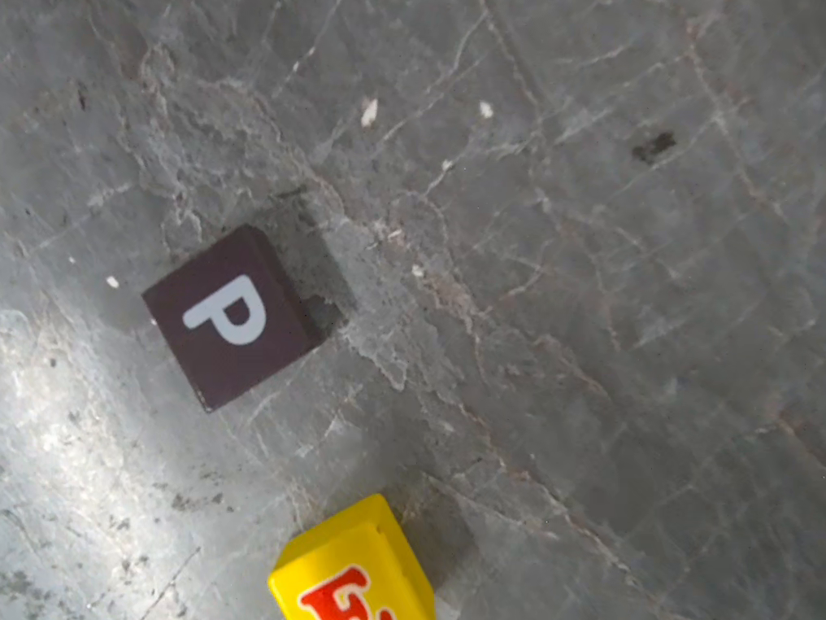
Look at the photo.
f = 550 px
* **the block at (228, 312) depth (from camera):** 0.121 m
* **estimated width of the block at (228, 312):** 0.030 m
